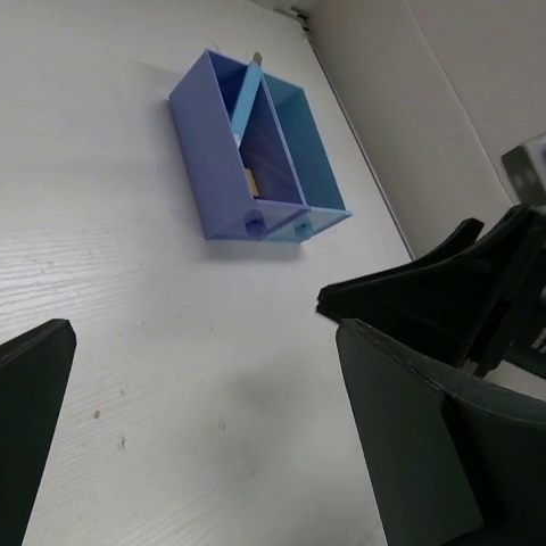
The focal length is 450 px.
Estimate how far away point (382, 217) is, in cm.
69.1
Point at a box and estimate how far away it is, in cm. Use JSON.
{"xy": [218, 148], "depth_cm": 40.8}
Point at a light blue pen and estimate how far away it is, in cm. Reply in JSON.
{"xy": [243, 100], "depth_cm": 43.4}
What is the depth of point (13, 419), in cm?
10.8
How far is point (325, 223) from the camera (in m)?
0.48
